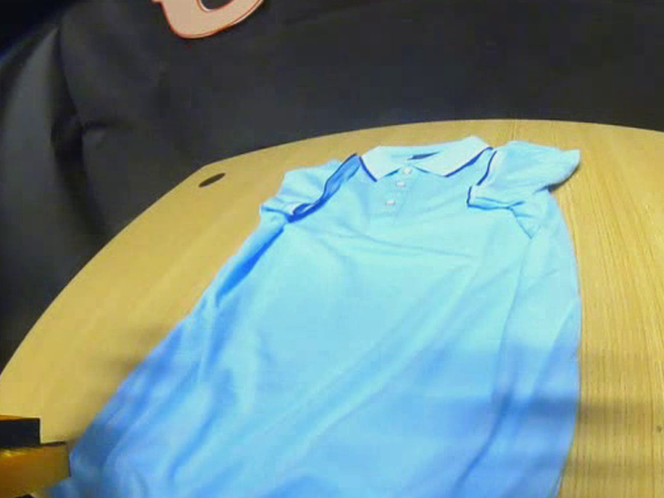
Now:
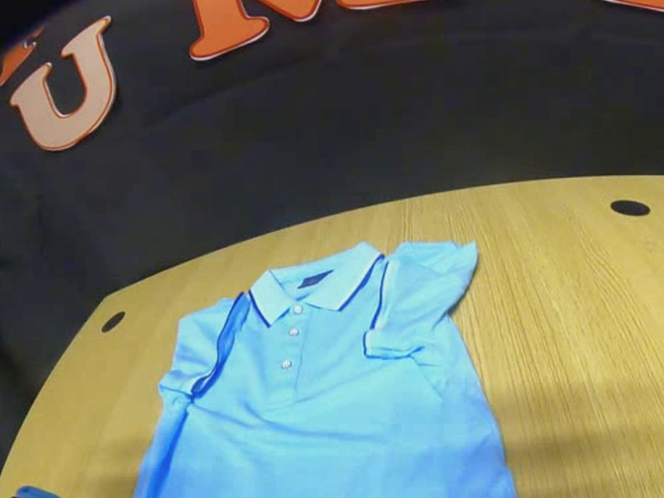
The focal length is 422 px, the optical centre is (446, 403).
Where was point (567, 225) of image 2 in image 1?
[662, 160]
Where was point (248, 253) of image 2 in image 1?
[358, 139]
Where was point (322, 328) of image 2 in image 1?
[427, 185]
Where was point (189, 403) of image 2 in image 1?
[286, 222]
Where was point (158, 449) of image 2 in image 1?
[247, 251]
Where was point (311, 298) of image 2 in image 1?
[420, 165]
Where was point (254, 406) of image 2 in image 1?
[353, 226]
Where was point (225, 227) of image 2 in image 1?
[342, 114]
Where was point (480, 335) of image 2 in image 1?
[574, 212]
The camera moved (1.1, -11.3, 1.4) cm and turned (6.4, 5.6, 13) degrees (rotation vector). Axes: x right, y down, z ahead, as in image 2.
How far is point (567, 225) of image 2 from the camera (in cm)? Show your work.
Same point in image 1: (662, 160)
Lens distortion: too large to triangulate
Depth by eye ~ 45.8 cm
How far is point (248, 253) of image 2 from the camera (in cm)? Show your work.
Same point in image 1: (358, 139)
Lens distortion: too large to triangulate
Depth by eye ~ 56.9 cm
